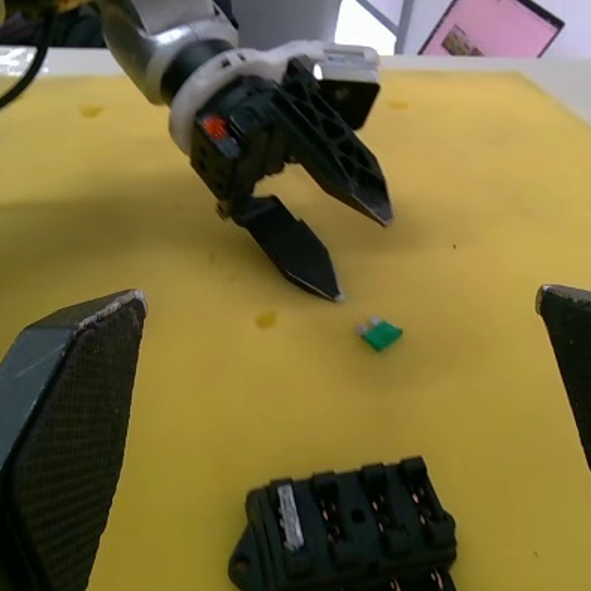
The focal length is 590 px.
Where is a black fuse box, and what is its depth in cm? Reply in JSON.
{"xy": [337, 546], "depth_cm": 17.9}
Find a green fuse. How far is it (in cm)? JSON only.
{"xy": [379, 334], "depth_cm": 28.8}
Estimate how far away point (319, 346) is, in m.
0.281
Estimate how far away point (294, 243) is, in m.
0.322
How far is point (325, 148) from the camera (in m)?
0.259
